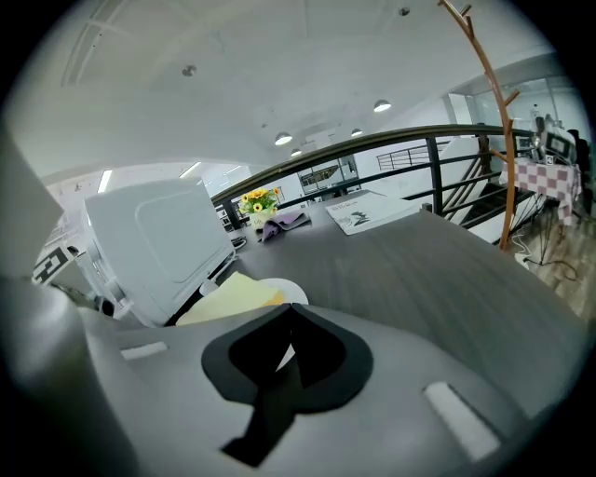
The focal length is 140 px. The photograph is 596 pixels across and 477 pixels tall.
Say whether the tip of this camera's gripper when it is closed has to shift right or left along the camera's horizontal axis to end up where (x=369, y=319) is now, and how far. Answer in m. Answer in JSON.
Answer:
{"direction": "right", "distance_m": 0.079}

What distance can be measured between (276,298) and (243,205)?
496 millimetres

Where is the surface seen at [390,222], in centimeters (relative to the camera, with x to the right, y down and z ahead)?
(20.3, -2.9, 26.2)

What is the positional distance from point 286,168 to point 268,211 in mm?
325

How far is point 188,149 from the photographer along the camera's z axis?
203.6 cm

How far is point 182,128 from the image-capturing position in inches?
70.68

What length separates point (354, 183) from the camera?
74.5 cm

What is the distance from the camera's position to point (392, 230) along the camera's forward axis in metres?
0.232

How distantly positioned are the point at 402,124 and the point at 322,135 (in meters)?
2.938

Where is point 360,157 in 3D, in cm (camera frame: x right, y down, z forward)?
(284.0, -332.5, 523.1)

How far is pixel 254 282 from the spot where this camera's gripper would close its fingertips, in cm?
8.7

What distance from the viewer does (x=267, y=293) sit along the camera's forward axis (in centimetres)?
15.4

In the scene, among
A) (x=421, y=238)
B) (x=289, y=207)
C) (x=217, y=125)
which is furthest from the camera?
(x=217, y=125)

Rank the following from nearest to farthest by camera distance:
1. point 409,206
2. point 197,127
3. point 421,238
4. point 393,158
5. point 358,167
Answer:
point 421,238 < point 409,206 < point 197,127 < point 393,158 < point 358,167

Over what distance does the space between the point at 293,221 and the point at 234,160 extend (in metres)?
3.960

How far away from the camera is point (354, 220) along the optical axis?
0.317 metres

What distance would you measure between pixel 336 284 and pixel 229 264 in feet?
0.953

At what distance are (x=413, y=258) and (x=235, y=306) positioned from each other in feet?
0.767

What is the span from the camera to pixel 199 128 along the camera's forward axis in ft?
7.140

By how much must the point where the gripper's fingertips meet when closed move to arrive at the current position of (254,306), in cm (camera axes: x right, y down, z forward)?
(-3.6, 2.3, 3.4)

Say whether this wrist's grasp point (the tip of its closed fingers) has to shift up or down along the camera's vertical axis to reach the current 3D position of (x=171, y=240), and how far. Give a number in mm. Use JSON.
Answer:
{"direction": "up", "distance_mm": 43}

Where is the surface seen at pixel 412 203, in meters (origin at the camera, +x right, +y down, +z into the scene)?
(0.274, -0.075, 0.267)

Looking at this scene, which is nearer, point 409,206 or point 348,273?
point 348,273

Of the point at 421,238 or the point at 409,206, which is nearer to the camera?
the point at 421,238

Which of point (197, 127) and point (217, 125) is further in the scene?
point (217, 125)

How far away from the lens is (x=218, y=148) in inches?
111.10

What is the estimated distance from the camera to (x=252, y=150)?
4.437m
